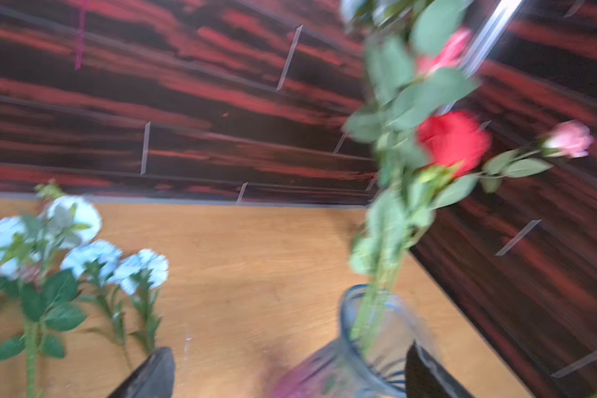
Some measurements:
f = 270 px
How far forward must the end effector still travel before its fingertips draw level with the stem at column 30, row 327?
Answer: about 15.0 centimeters
How far apart sideways are the gripper tips and the stem at column 30, row 327, and in what direction?
Answer: 28.3 centimeters to the left
gripper-frame offset to the vase?
Answer: 4.1 centimeters to the right / 18.3 centimeters down / 9.3 centimeters forward
What's the offset between my fingertips and the red rose at column 455, row 140, per axis of my own frame?
Answer: 16.6 centimeters to the right / 2.2 centimeters up / 19.8 centimeters forward
